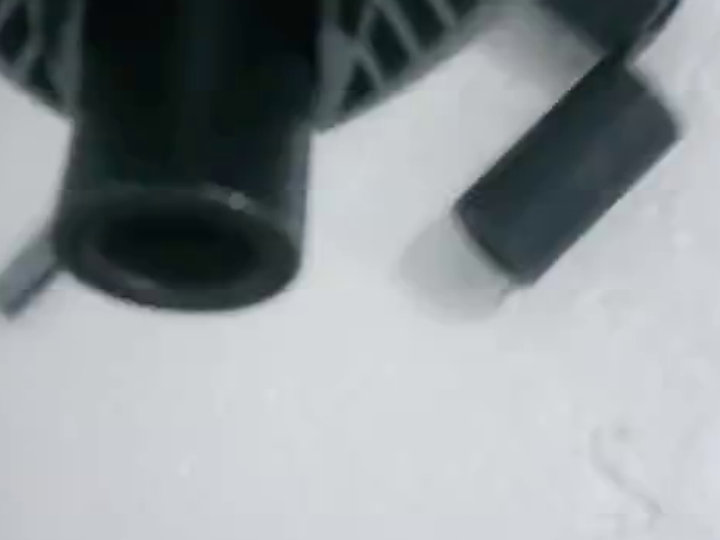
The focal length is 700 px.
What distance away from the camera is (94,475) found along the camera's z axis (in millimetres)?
251

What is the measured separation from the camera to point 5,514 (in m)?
0.250

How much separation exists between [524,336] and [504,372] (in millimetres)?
15

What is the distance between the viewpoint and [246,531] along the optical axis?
261 millimetres

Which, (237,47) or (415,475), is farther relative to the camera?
(415,475)

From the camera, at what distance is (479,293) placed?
0.837ft

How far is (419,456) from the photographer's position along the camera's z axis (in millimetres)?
263

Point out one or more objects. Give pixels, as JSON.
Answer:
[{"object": "gripped sleeve", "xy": [188, 178]}]

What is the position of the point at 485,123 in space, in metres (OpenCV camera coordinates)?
(0.044, -0.051, 0.244)

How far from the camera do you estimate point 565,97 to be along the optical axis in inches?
9.35

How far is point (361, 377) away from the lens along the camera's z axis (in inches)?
10.07

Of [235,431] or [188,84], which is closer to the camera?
[188,84]

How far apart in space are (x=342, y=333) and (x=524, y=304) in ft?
0.219

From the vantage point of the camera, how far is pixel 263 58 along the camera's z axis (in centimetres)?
8.0

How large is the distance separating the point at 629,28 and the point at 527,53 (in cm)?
3.3

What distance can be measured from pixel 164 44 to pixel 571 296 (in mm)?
210

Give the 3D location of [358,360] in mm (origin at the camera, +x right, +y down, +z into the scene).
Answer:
(-1, 32, 255)

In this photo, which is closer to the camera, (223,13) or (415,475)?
(223,13)
